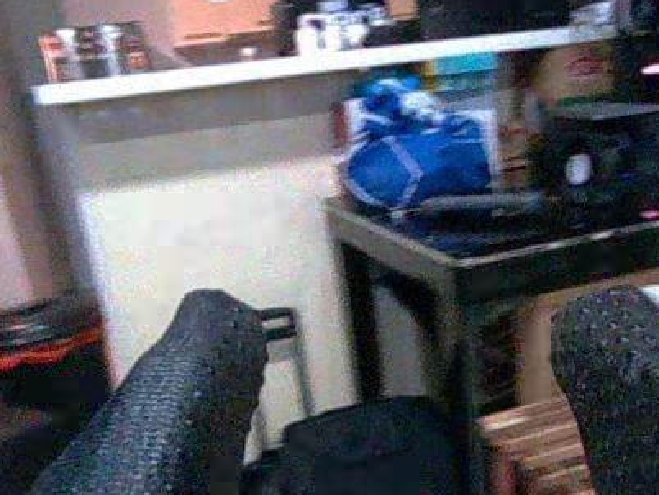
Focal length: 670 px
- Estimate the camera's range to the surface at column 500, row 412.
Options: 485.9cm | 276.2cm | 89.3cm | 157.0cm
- 89.3cm
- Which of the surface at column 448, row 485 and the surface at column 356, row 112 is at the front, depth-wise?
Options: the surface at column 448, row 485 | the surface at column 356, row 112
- the surface at column 448, row 485
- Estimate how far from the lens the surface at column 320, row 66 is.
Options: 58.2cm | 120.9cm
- 120.9cm
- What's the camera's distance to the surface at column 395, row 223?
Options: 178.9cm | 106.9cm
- 106.9cm
